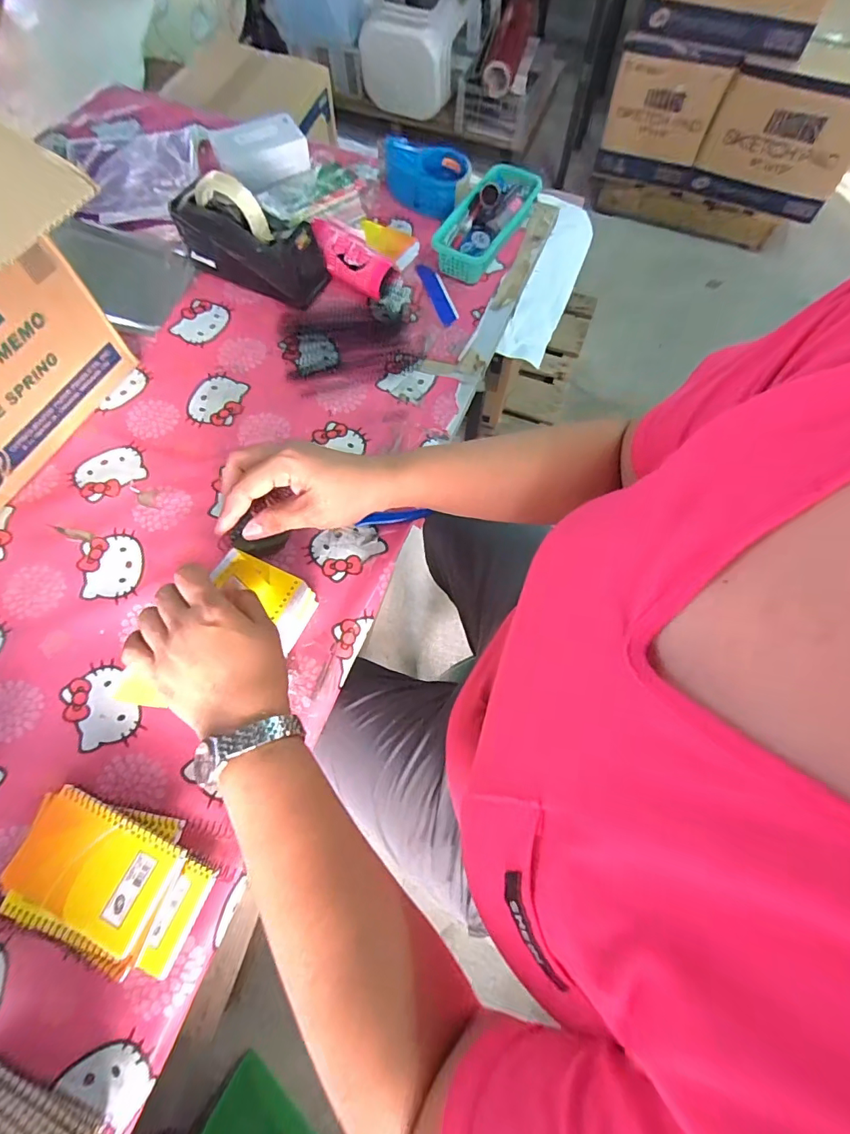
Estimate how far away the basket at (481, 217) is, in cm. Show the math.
Endpoints: (525, 169), (445, 275)
Real span ~ 21.0 cm
Span in the image = sqrt((525 - 445)**2 + (275 - 169)**2) = 133 px
Focal length ~ 470 px
Distance = focal length * real span / span in the image = 470 * 21.0 / 133 = 74.2 cm
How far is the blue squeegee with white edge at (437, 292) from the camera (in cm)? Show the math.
Endpoints: (422, 264), (452, 325)
Real span ~ 10.4 cm
Span in the image = sqrt((452 - 422)**2 + (325 - 264)**2) = 68 px
Distance = focal length * real span / span in the image = 470 * 10.4 / 68 = 71.9 cm
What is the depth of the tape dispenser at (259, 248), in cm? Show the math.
Endpoints: (174, 197), (325, 287)
Real span ~ 24.8 cm
Span in the image = sqrt((325 - 174)**2 + (287 - 197)**2) = 176 px
Distance = focal length * real span / span in the image = 470 * 24.8 / 176 = 66.2 cm
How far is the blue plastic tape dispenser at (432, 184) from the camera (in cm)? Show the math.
Endpoints: (383, 173), (470, 173)
Real span ~ 14.4 cm
Span in the image = 470 - 383 = 87 px
Distance = focal length * real span / span in the image = 470 * 14.4 / 87 = 77.8 cm
